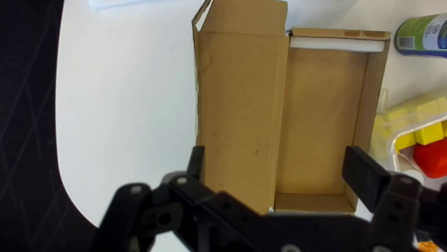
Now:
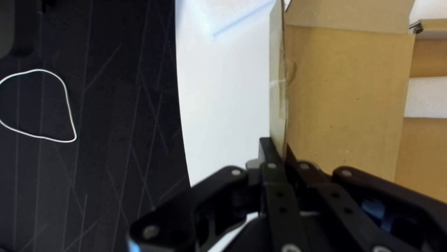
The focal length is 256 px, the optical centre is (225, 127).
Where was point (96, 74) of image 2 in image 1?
out of view
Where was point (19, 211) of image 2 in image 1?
out of view
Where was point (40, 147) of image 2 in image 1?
out of view
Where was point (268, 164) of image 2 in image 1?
on the gripper
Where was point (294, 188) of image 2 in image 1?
on the gripper
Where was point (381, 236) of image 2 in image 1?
on the gripper
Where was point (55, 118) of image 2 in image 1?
out of view
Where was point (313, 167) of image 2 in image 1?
on the gripper
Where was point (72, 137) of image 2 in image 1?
out of view
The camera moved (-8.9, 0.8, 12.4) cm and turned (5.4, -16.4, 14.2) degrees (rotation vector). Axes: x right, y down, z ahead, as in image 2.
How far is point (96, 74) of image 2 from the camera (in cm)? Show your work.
Match in image 1: out of view, so can't triangulate
Depth by eye ≈ 116.0 cm
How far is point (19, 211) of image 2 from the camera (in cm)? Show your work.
Match in image 1: out of view, so can't triangulate
Depth by eye ≈ 146.3 cm
